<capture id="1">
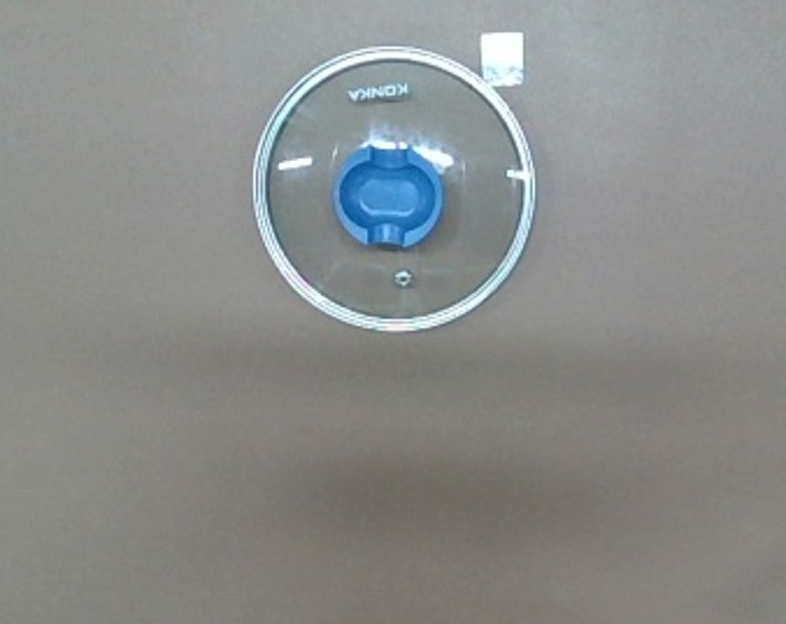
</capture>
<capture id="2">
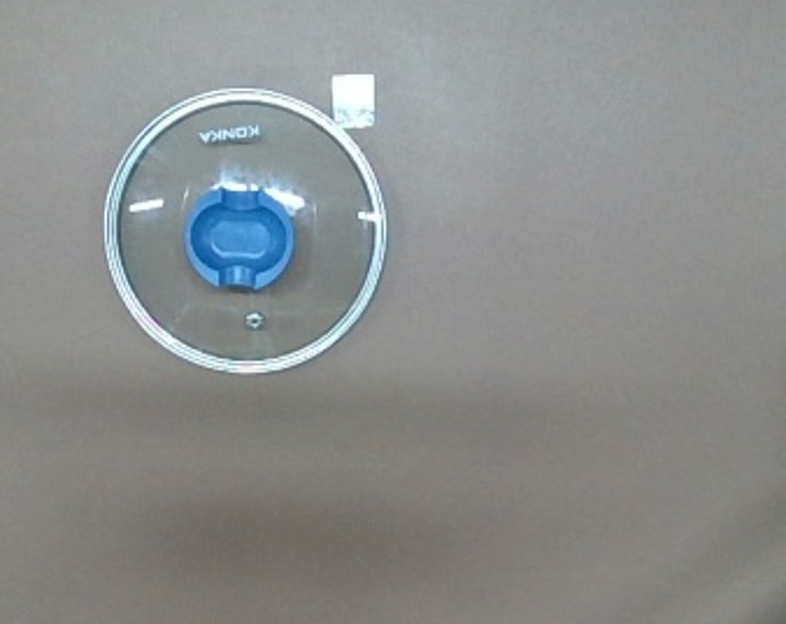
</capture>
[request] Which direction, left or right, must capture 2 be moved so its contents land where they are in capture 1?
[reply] Right.
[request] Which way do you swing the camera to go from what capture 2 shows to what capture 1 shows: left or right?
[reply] Left.
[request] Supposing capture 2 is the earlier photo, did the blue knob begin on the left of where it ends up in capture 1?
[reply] Yes.
